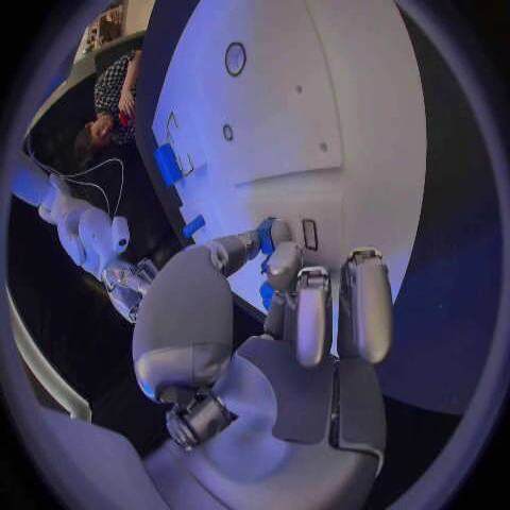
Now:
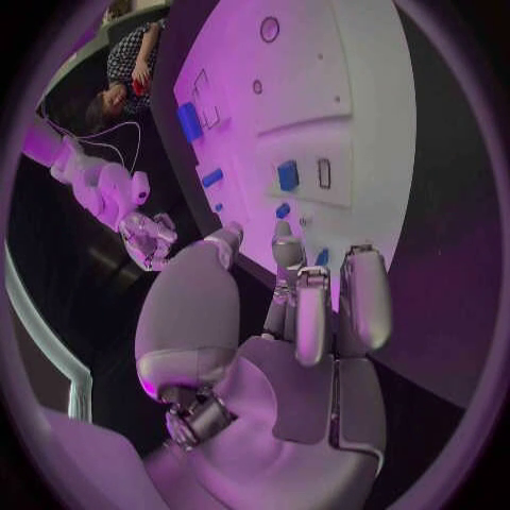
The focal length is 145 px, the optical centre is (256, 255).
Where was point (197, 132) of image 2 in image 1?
[176, 175]
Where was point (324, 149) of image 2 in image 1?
[309, 207]
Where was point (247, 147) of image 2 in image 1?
[225, 197]
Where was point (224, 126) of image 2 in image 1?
[201, 172]
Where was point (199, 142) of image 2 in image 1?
[180, 184]
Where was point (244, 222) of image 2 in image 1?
hidden
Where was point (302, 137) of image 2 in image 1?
[283, 192]
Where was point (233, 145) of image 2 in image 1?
[211, 192]
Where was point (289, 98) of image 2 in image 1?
[265, 146]
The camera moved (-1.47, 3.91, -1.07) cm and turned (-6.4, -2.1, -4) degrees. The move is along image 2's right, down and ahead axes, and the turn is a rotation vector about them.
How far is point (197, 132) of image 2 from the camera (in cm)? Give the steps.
Same point in image 1: (176, 175)
Lens distortion: too large to triangulate
Depth by eye ≈ 22.4 cm
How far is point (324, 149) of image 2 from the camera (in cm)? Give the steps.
Same point in image 1: (309, 207)
Lens distortion: too large to triangulate
Depth by eye ≈ 10.7 cm
